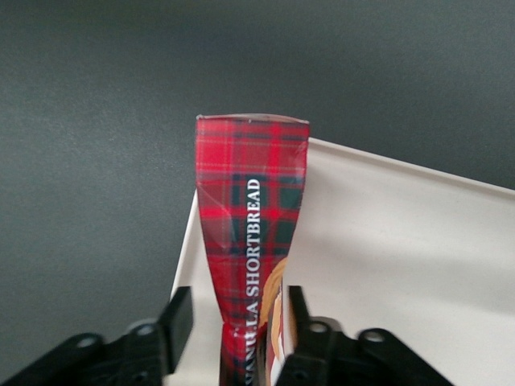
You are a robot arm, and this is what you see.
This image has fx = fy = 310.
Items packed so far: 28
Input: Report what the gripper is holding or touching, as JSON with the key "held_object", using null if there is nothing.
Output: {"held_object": "red tartan shortbread box"}
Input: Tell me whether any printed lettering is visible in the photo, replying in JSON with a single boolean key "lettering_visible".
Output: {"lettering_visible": true}
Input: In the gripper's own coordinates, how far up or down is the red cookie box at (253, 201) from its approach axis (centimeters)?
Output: 5.8 centimeters up
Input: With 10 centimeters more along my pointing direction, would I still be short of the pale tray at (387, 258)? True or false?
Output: false
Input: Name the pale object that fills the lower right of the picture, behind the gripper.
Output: a white tray or bin
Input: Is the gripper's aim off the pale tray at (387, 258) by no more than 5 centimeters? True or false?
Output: false
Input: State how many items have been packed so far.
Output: 28 items
